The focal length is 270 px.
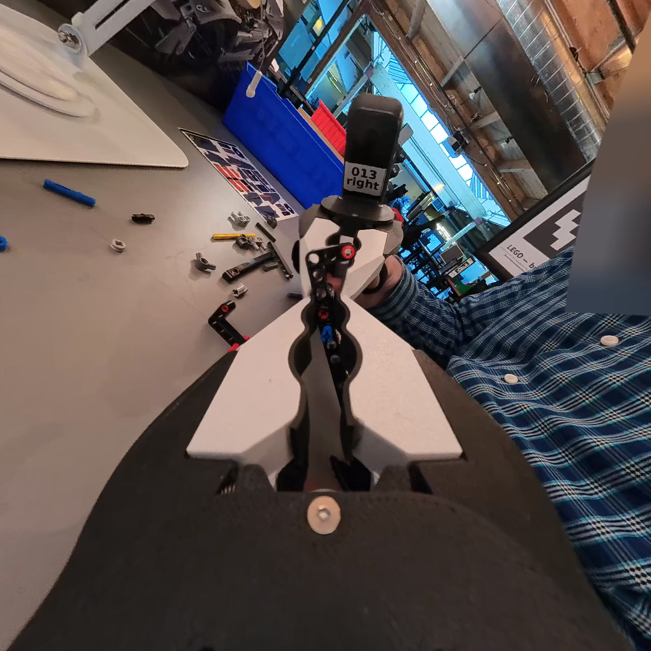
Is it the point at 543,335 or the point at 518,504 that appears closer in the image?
the point at 518,504

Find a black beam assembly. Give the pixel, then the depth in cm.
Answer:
(318, 281), 12.9 cm

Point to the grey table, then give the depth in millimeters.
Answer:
[105, 317], 146 millimeters

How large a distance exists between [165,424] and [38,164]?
21.3 centimetres

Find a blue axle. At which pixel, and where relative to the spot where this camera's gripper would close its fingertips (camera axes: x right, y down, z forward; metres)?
[68,193], offset (-0.159, -0.067, 0.018)

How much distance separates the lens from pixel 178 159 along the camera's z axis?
29.9cm

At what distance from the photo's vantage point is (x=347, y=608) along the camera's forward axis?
0.129 ft

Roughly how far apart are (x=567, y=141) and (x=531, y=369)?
4572 mm

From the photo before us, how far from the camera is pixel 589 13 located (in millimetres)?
2676

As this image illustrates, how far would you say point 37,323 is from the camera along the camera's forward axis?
12.2 cm

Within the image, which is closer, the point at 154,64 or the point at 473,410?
the point at 473,410

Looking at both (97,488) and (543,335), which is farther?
(543,335)

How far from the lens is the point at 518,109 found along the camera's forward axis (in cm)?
326.9

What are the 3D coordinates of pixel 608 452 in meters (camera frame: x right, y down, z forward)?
(0.181, 0.081, 0.175)

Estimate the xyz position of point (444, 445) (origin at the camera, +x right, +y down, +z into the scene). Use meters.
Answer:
(0.028, 0.028, 0.065)

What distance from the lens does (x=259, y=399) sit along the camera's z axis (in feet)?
0.25

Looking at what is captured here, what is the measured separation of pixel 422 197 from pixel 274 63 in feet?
8.35

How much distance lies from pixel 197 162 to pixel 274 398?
14.40 inches

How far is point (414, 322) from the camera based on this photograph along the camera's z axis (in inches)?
15.26

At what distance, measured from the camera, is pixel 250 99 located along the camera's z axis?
477mm
